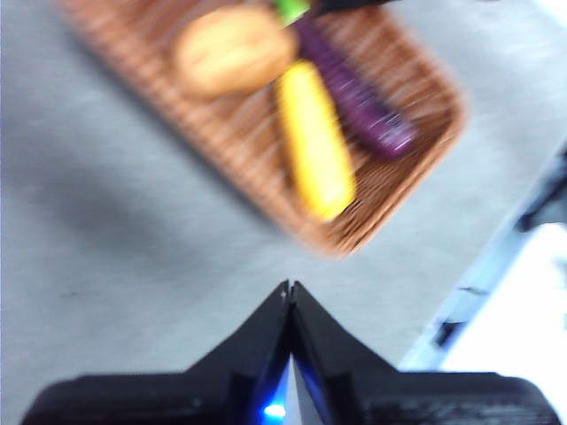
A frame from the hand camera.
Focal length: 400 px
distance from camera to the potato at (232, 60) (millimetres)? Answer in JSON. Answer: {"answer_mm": 340}
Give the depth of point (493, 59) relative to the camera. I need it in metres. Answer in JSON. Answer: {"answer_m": 0.590}
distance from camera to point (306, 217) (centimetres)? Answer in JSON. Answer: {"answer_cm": 35.1}
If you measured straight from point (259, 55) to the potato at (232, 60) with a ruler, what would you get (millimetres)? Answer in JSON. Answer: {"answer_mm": 25}
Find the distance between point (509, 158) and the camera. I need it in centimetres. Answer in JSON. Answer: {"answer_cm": 52.2}
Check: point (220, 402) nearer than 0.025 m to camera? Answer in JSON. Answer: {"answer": false}
